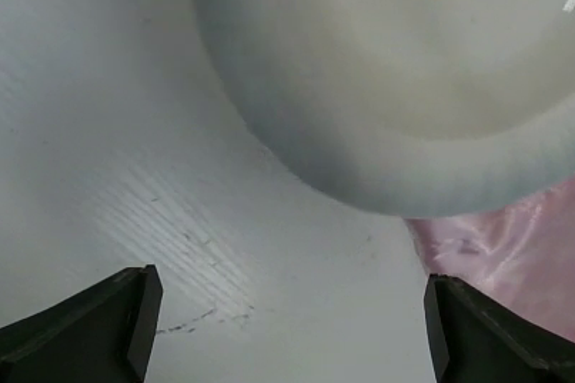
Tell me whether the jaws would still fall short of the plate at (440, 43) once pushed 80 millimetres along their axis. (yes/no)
yes
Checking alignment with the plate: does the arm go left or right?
right
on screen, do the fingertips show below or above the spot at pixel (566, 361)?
above
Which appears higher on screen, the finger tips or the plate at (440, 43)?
the plate at (440, 43)
